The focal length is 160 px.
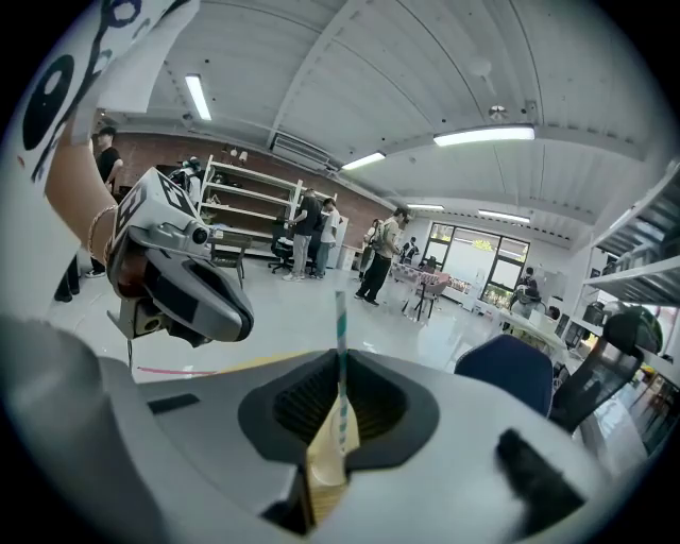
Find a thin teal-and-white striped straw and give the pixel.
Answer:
(341,320)

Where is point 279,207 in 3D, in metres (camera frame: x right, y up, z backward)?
(-1.637, 1.678, -3.922)

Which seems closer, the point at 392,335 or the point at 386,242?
the point at 392,335

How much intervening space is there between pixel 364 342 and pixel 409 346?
63.0 cm

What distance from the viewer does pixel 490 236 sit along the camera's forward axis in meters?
4.097

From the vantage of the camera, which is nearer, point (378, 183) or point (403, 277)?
point (403, 277)

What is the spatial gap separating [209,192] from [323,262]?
3.194 meters

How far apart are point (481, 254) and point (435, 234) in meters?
1.781

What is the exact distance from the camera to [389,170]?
3.634m

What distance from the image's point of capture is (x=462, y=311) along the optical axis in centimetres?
404.4

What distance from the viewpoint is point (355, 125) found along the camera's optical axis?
7.382ft

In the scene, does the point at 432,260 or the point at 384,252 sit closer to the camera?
the point at 384,252

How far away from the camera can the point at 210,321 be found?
0.091 meters

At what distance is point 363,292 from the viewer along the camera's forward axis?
3076mm

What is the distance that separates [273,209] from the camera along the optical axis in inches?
152.10

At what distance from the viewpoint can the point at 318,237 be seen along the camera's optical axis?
11.449 ft

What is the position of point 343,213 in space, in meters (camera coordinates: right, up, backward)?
(0.051, 1.843, -4.903)

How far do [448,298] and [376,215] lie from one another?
3.975m
